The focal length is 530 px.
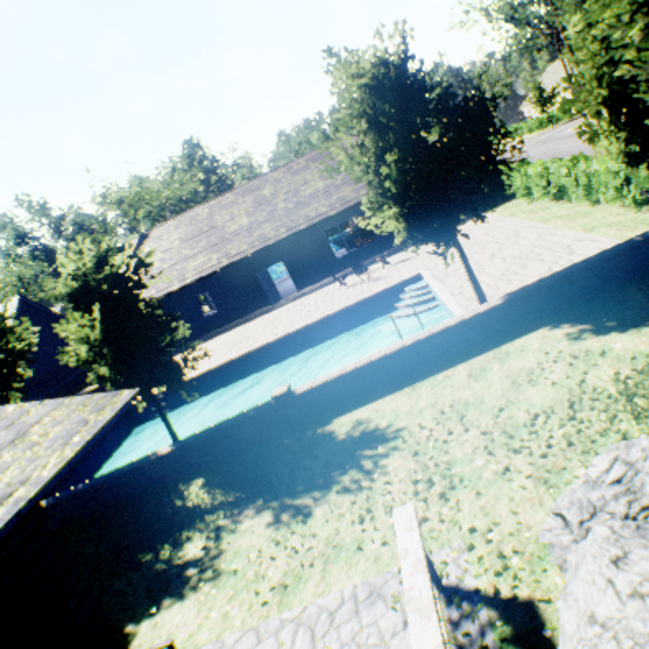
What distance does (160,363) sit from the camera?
14.6m

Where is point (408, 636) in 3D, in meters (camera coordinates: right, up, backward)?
(0.94, -3.43, -6.38)

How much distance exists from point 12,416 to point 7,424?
293mm

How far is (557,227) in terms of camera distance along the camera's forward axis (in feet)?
62.3

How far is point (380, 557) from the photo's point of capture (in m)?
7.75

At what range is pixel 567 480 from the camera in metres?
7.22

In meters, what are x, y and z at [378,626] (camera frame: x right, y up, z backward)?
(0.64, -3.49, -6.70)

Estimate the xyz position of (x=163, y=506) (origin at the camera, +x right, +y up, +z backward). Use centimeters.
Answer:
(-367, -406, -1273)

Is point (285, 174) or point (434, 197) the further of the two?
point (285, 174)

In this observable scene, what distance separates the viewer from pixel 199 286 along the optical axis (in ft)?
109

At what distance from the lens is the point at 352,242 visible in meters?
41.9

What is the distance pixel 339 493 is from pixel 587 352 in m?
5.32

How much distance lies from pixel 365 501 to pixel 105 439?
16.4m

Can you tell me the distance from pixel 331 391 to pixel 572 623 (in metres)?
9.00

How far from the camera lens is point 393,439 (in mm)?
10537

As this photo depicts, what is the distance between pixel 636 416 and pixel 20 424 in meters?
8.41

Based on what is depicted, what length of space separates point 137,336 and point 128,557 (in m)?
4.69

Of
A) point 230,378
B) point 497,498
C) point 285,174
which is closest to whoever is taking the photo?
point 497,498

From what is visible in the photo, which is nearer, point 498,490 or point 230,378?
point 498,490

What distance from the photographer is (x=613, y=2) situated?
6.43 m

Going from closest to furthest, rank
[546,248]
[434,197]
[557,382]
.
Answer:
[557,382], [434,197], [546,248]

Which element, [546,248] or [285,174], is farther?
[285,174]

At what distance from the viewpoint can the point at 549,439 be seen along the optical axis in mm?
8285
